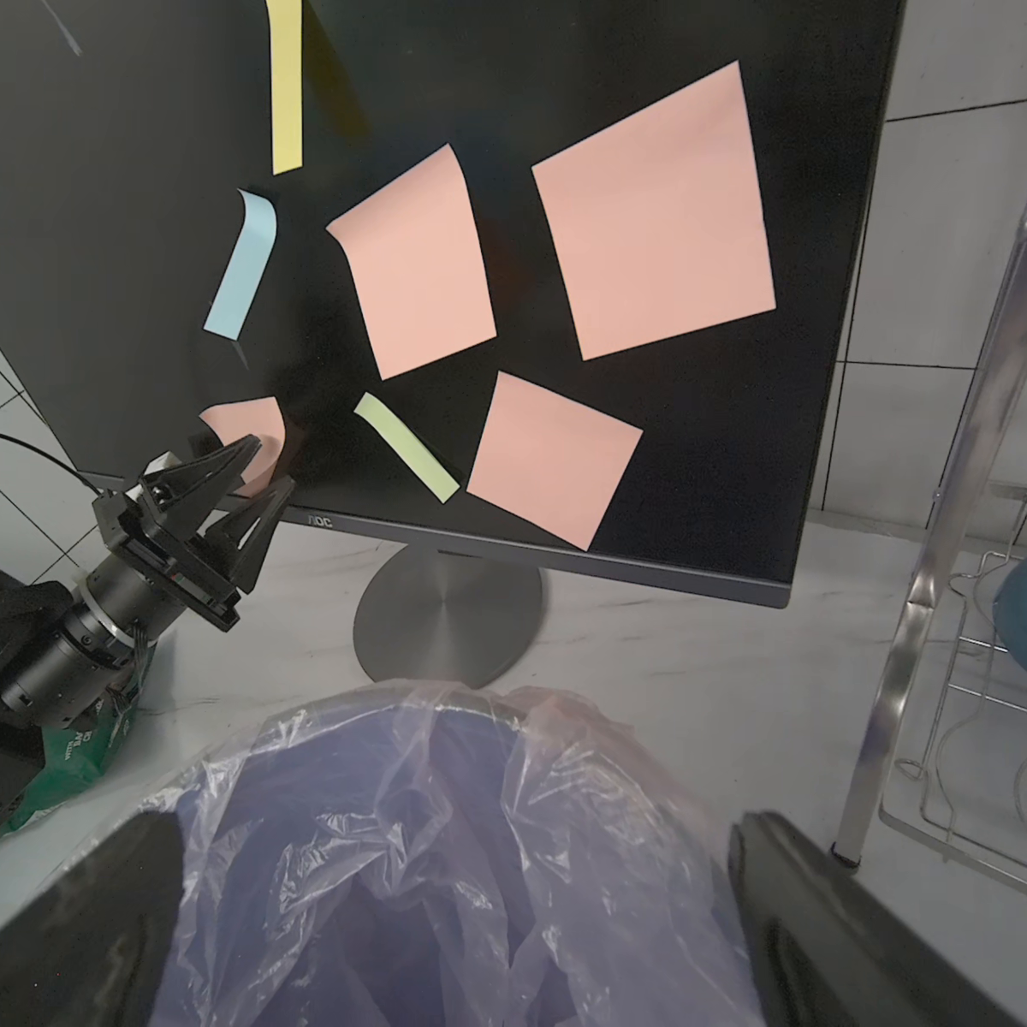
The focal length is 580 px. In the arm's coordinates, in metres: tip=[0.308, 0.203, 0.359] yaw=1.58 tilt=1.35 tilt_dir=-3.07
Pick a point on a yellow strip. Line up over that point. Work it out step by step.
Yellow strip: at (371, 408)
Where the gripper would land: (564, 999)
Error right in the picture ≈ -0.076 m
Error up in the picture ≈ 0.266 m
Picture right, in the arm's axes = (cos(yaw), sin(yaw)) = (cos(1.58), sin(1.58)) = (-0.009, 1.000)
Picture up, in the arm's axes = (-sin(yaw), cos(yaw)) = (-1.000, -0.009)
Move = error right · picture right + error up · picture up = -0.076 · (-0.009, 1.000) + 0.266 · (-1.000, -0.009) = (-0.265, -0.078) m
Goal = tip + move = (0.308, 0.203) + (-0.265, -0.078) = (0.043, 0.125) m
Distance to move = √((-0.265)² + (-0.078)²) = 0.276 m
Lined up before the move (within 0.02 m)? 0.276 ≥ 0.02, so no
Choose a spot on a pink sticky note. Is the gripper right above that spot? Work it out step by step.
Pink sticky note: at (650, 194)
Where the gripper would land: (564, 999)
Error right in the picture ≈ 0.083 m
Error up in the picture ≈ 0.206 m
Picture right, in the arm's axes = (cos(yaw), sin(yaw)) = (cos(1.58), sin(1.58)) = (-0.009, 1.000)
Picture up, in the arm's axes = (-sin(yaw), cos(yaw)) = (-1.000, -0.009)
Move = error right · picture right + error up · picture up = 0.083 · (-0.009, 1.000) + 0.206 · (-1.000, -0.009) = (-0.207, 0.081) m
Goal = tip + move = (0.308, 0.203) + (-0.207, 0.081) = (0.101, 0.284) m
Distance to move = √((-0.207)² + 0.081²) = 0.222 m
Lined up (within 0.02 m)? 0.222 ≥ 0.02, so no
